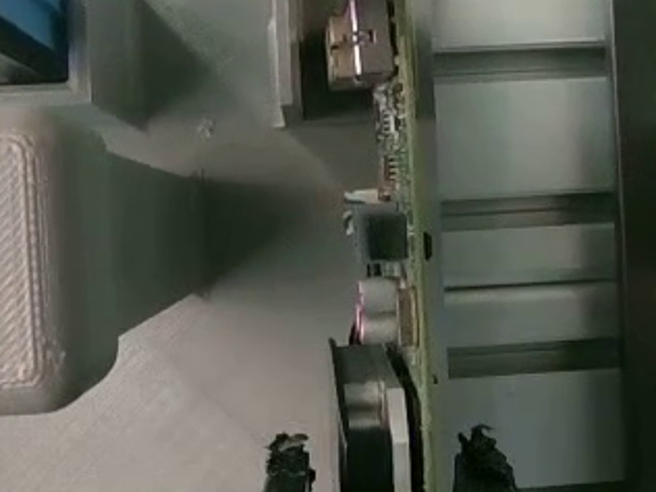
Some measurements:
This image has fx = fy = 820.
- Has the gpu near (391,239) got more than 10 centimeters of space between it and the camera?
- yes
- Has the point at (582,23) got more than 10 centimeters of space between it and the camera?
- yes
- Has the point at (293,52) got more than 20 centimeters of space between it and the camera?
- no
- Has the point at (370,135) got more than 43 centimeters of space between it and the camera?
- no
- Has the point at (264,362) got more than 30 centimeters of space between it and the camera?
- no
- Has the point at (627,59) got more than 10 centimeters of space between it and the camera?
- yes
